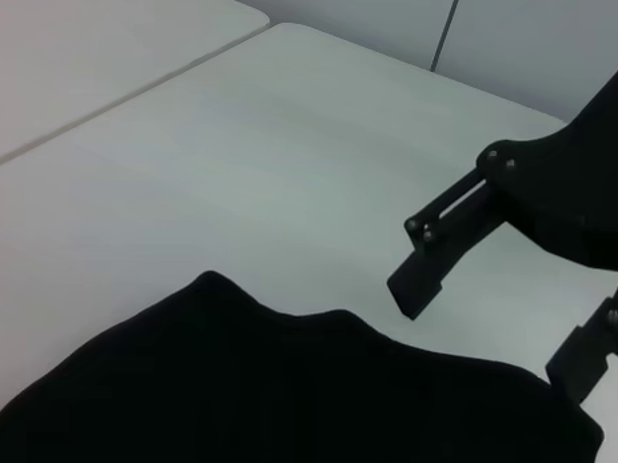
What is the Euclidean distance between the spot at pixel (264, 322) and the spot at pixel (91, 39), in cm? About 37.3 cm.
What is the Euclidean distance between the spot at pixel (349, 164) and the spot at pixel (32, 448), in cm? About 33.7 cm.
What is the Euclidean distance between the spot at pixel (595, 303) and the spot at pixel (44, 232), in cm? About 33.5 cm.
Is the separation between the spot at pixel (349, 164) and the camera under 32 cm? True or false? false
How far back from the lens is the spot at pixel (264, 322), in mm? The camera is 406 mm from the spot at pixel (264, 322).
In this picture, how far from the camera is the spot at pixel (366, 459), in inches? It's roughly 13.7 in from the lens.
